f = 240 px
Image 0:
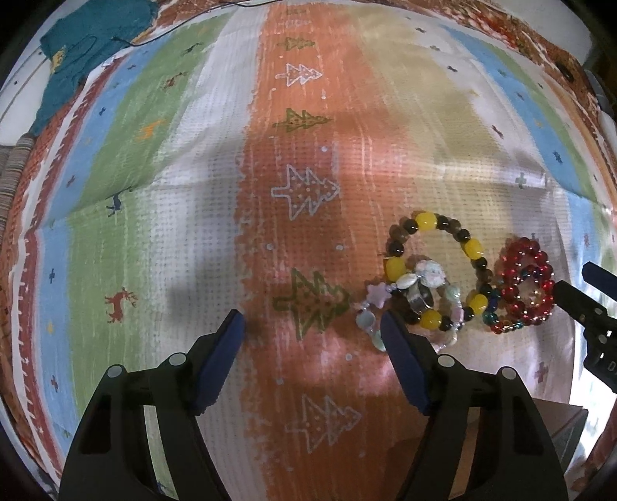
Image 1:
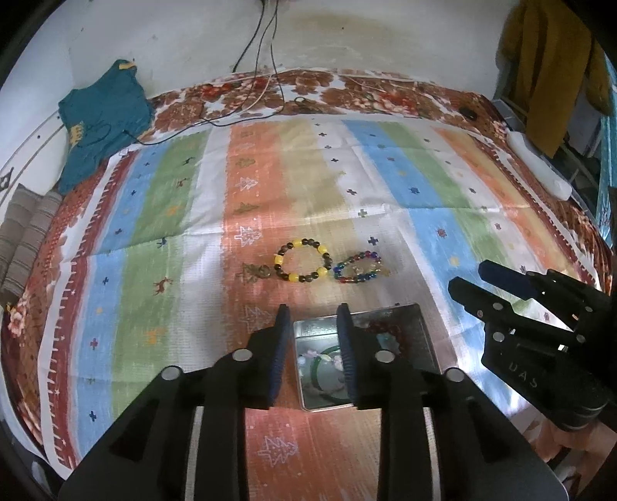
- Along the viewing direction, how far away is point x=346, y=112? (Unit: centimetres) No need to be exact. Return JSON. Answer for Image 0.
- {"result_cm": 16}
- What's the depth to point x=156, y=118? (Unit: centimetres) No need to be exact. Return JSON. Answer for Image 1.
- {"result_cm": 60}
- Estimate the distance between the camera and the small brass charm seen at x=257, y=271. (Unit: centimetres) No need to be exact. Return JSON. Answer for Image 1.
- {"result_cm": 33}
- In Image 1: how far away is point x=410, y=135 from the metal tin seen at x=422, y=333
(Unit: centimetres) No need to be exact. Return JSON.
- {"result_cm": 61}
